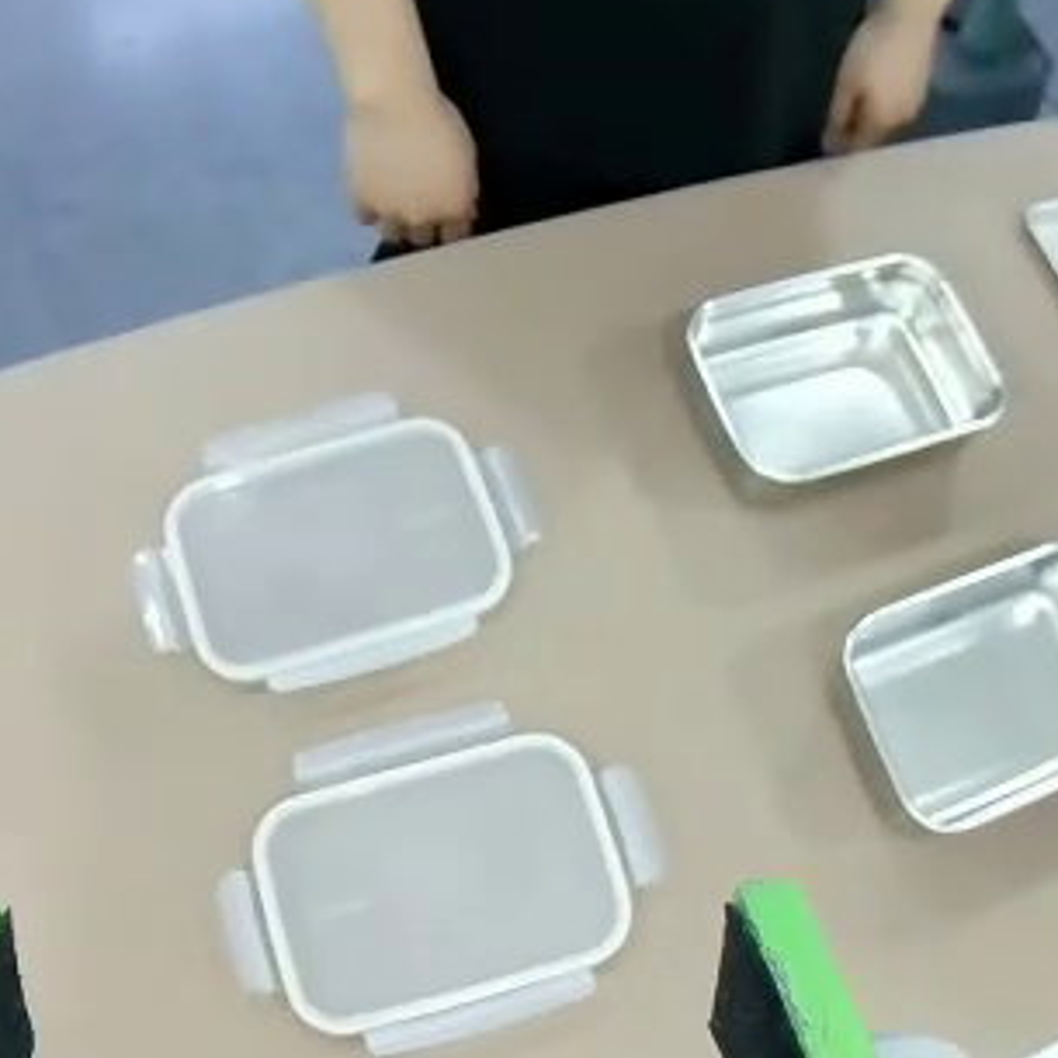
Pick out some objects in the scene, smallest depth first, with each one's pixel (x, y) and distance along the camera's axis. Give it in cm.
- clear plastic lid: [414, 889]; 65.7 cm
- clear plastic lid: [355, 542]; 72.9 cm
- silver metal container: [806, 379]; 77.0 cm

